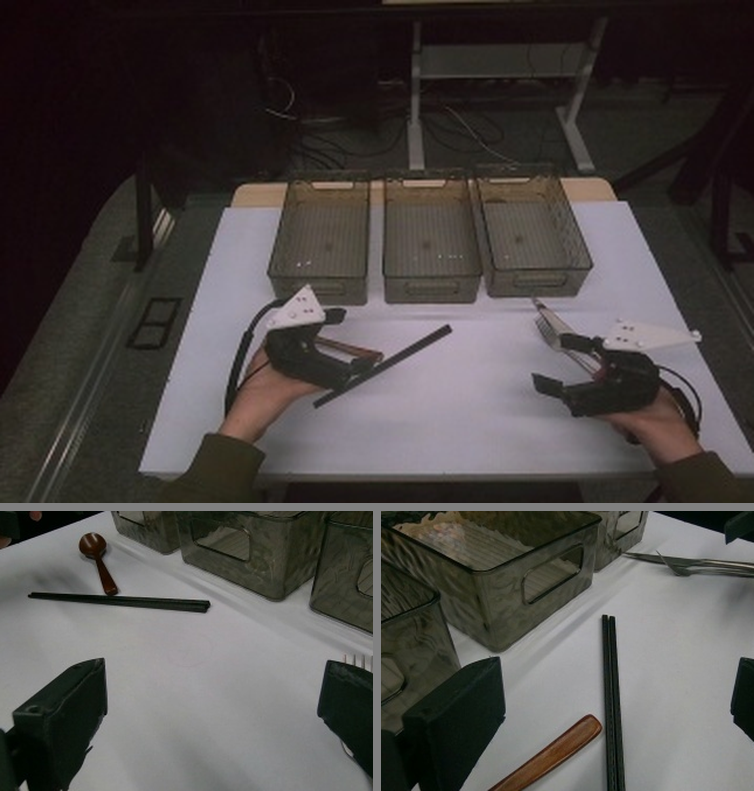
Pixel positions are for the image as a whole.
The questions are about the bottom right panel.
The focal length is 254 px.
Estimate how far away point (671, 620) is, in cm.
28.1
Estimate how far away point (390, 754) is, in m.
0.051
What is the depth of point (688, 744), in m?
0.182
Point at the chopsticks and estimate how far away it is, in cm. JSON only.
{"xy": [608, 645], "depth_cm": 23.7}
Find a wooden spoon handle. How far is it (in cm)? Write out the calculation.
Location: (553, 753)
Endpoints: (541, 751), (554, 768)
Size in pixels = sqrt((554 - 541)**2 + (768 - 751)**2) = 21 px
Real size ~ 1.4 cm
Depth = focal length * real size / size in pixels = 254 * 1.4 / 21 = 16.9 cm
